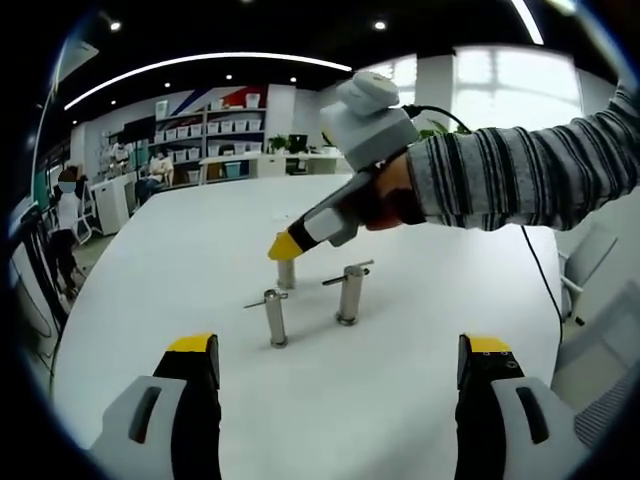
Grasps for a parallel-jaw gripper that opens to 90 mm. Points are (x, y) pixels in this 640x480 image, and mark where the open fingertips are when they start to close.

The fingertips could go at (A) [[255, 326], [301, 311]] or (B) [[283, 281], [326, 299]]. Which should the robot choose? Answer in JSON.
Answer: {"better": "A", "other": "misses"}

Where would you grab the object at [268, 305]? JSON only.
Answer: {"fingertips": [[252, 330], [303, 306]]}

